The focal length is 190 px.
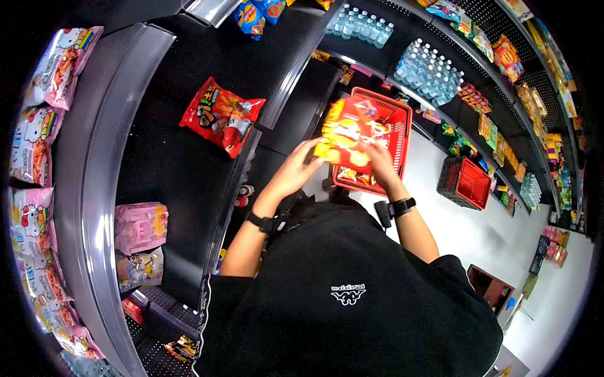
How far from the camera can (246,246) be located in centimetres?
38.1

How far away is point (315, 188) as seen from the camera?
1.446 metres

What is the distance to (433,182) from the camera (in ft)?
5.052

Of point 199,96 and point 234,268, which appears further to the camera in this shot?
point 199,96

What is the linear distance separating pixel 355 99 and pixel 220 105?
34.3 centimetres

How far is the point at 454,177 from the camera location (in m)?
1.270

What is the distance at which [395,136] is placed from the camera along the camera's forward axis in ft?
2.884

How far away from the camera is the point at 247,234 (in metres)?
0.385

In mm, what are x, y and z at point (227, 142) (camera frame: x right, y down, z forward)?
(-201, -137, 454)

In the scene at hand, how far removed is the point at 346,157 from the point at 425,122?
2884 millimetres

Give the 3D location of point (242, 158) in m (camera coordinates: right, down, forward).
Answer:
(-0.174, -0.103, 0.509)

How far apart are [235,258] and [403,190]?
0.422 metres

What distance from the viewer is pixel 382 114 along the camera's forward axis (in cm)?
93.0

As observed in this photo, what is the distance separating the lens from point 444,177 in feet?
4.609

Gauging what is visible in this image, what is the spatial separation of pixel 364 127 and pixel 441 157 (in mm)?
1514

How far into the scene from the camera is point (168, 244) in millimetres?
521

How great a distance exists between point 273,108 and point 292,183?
0.826ft

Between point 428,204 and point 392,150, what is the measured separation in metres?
1.133

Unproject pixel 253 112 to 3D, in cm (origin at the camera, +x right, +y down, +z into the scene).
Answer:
(-13.2, -21.0, 44.2)
